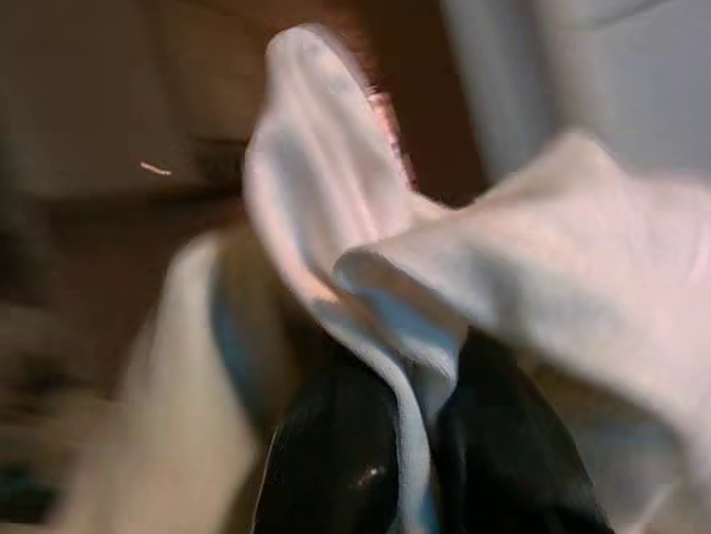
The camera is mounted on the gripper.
**Question:** If you stretched a string from the surface at [393, 435] straight to the surface at [240, 445], how long would it be?
**Answer:** roughly 1.6 in

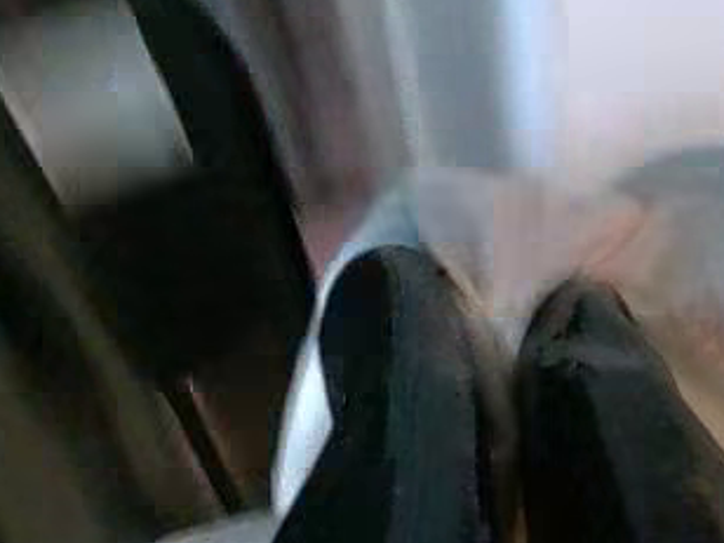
**Question:** If you stretched a string from the surface at [454, 407] straight to the surface at [417, 276], how long would it be?
**Answer:** roughly 0.8 in

